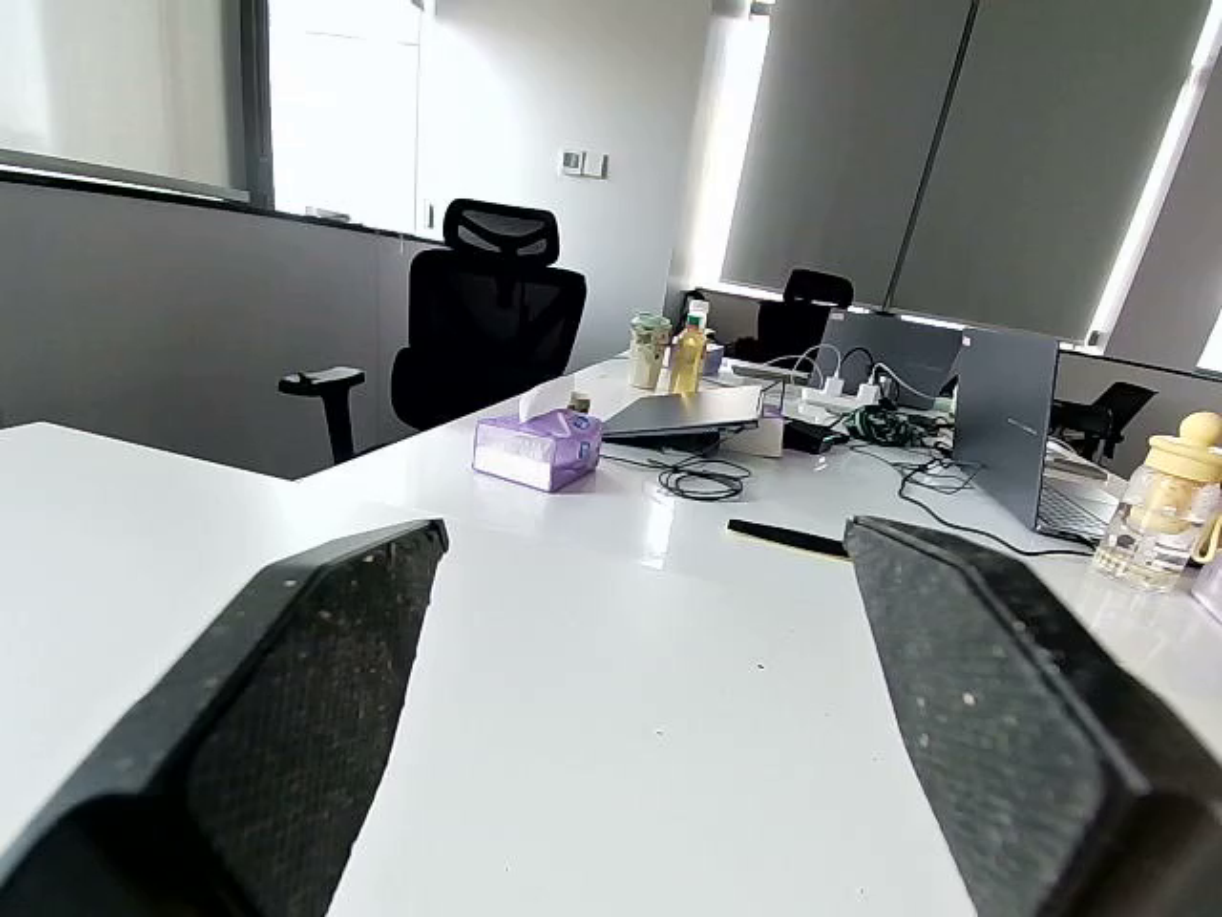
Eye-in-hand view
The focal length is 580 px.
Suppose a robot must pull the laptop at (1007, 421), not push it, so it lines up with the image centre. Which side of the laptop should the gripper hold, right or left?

left

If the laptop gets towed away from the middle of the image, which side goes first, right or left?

right

